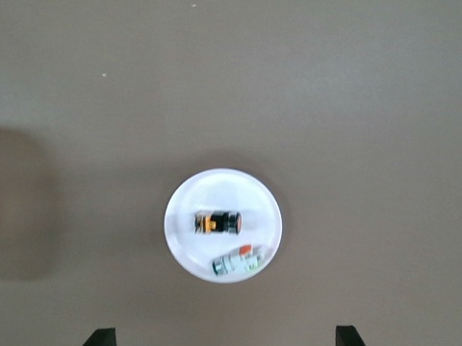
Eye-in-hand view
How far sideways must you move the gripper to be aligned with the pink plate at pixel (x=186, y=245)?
Looks like 8.9 cm left.
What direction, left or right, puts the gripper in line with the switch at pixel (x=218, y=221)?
Left, I think.
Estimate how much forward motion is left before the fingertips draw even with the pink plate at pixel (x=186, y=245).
43.5 cm more.
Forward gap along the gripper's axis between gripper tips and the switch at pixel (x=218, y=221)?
Looks like 40.7 cm.
